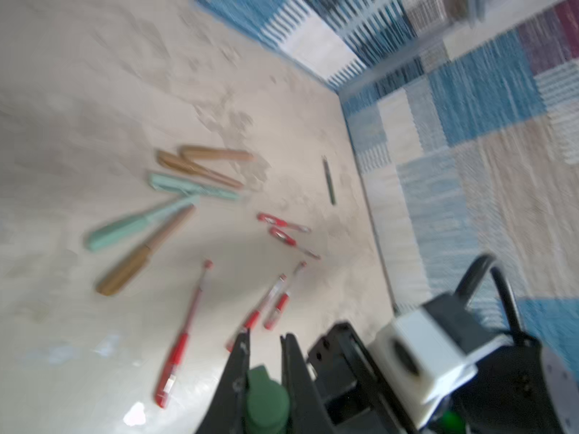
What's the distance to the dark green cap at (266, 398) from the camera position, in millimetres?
67
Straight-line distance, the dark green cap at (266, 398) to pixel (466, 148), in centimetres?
83.5
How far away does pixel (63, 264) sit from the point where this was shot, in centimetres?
20.5
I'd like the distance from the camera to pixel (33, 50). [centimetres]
21.4
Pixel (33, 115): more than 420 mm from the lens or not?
nope
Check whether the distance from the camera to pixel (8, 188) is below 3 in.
nope
